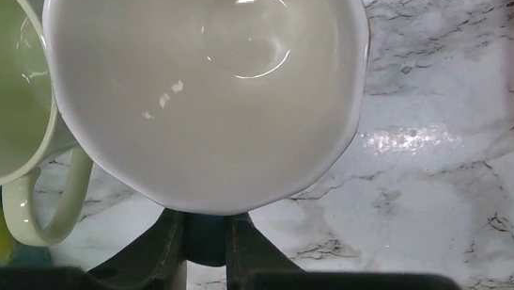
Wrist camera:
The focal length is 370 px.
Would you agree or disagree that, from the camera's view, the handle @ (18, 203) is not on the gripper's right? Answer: Agree
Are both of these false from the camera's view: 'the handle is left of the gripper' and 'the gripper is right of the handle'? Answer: No
